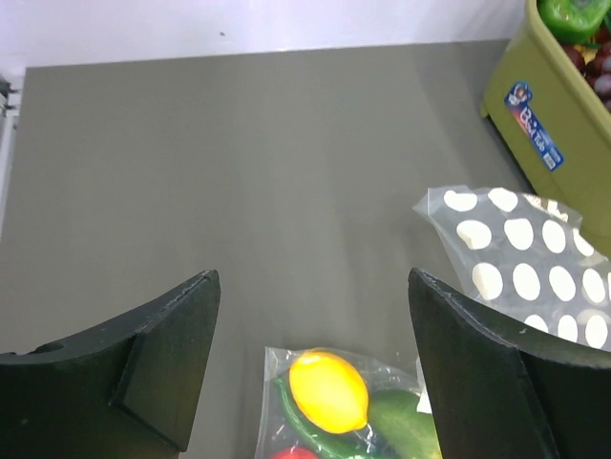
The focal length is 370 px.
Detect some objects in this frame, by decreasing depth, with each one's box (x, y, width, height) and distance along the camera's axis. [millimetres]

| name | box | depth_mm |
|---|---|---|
| red grape | [562, 46, 23, 27] | 428 |
| red grape | [584, 58, 16, 19] | 427 |
| olive green plastic bin | [481, 0, 130, 257] | 405 |
| yellow lemon | [289, 351, 80, 83] | 356 |
| green avocado | [369, 389, 73, 70] | 356 |
| clear plastic produce bag | [255, 348, 186, 111] | 354 |
| polka dot plastic bag | [414, 186, 197, 164] | 310 |

